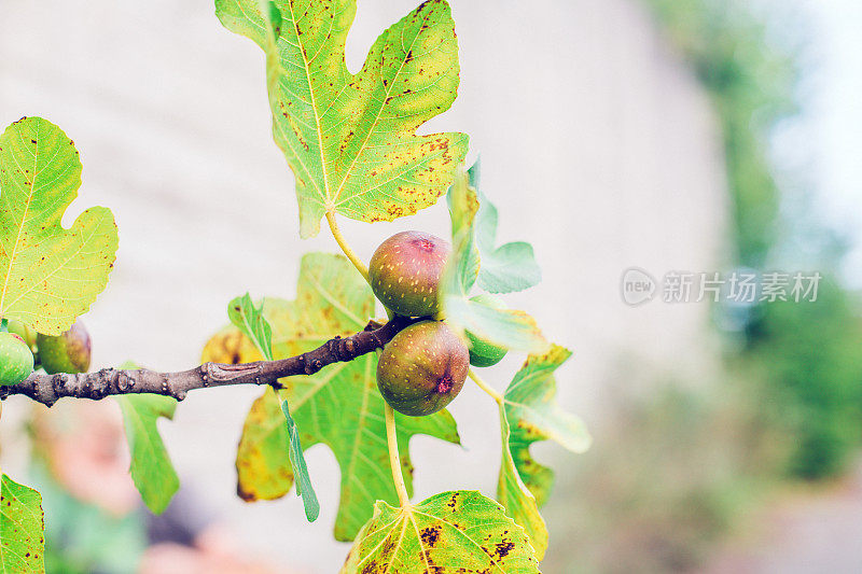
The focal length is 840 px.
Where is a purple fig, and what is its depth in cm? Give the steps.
Location: (422, 368)
Edge pixels: (392, 407), (452, 332)
Apparent size = √((452 - 392)² + (407 - 332)²) = 96 px
True size ≈ 4.0 cm
Depth = focal length · true size / apparent size = 840 · 4.0 / 96 = 35.0 cm
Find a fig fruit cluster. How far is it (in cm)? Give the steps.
Location: (427, 339)
Edge pixels: (405, 232), (435, 410)
Apparent size = √((435 - 405)² + (410 - 232)²) = 181 px
True size ≈ 7.5 cm
Depth = focal length · true size / apparent size = 840 · 7.5 / 181 = 34.8 cm
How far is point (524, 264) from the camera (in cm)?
40.3
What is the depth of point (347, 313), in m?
0.454
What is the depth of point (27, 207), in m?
0.335
